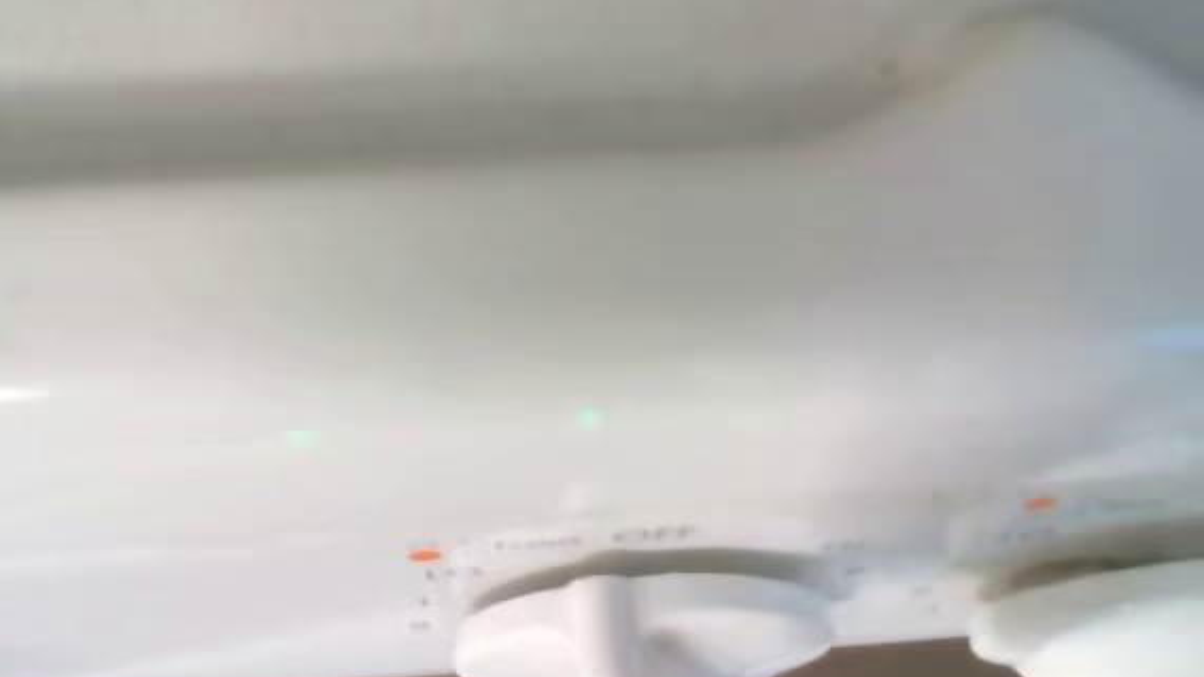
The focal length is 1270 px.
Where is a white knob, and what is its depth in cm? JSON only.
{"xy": [667, 658], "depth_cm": 15.3}
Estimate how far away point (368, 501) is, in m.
0.128
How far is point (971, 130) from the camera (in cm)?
11.5
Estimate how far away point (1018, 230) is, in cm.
11.4
